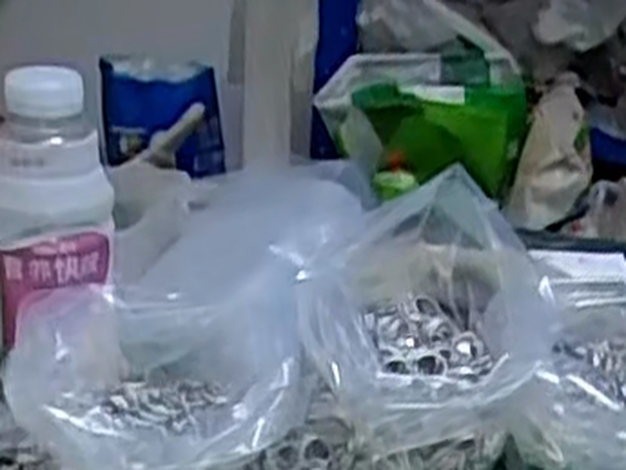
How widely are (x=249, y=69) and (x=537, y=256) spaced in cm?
29.6

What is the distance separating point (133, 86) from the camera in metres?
2.371

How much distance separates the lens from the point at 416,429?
21.55 inches

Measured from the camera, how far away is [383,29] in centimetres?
202.9

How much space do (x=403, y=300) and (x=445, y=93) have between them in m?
1.303

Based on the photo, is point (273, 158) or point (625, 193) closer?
point (273, 158)

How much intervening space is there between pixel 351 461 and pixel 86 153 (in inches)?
8.68

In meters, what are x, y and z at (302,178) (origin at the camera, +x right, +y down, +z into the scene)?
(-0.008, -0.042, 0.869)

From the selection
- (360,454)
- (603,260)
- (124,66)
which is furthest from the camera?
(124,66)

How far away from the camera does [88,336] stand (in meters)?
0.618

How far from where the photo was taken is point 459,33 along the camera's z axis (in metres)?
2.065

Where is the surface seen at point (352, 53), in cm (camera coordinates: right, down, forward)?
(7.0, -31.5, 200.3)

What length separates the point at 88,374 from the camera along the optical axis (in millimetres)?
625

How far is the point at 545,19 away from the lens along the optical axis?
1.934 m

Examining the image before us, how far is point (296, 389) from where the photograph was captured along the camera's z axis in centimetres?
57.4

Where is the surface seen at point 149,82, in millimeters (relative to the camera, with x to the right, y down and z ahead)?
(-341, -319, 2432)

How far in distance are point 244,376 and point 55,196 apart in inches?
5.91

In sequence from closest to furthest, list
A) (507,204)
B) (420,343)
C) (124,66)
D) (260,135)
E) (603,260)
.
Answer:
(420,343) → (603,260) → (260,135) → (507,204) → (124,66)

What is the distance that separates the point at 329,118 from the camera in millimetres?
1933

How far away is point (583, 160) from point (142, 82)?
39.82 inches

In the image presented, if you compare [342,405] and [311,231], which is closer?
[342,405]

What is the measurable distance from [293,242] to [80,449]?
32.4cm

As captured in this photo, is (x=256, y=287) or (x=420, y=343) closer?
(x=420, y=343)
